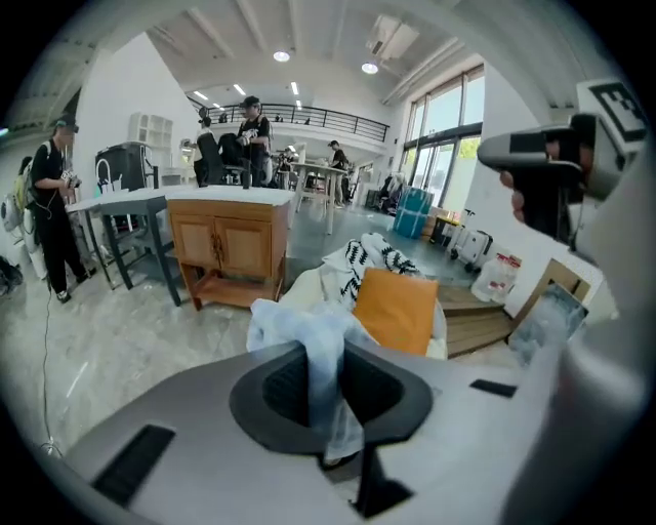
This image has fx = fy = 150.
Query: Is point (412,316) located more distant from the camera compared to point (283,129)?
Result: No
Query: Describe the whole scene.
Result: A black gripper holds a pale cloth in the foreground, with more fabric and an orange-brown object just beyond it. Behind them are a wooden cabinet with a white top, several tables and people wearing dark clothes and caps. The room has a high white ceiling, an upper level with a black railing, and tall windows on the right.
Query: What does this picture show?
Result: A fisheye view from a gripper holding a pale blue and white cloth in a large, bright room with tables, a wooden cabinet and several people.
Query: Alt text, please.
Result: A gripper holds a light-coloured cloth near an orange-brown cushion or panel in a spacious indoor work area.
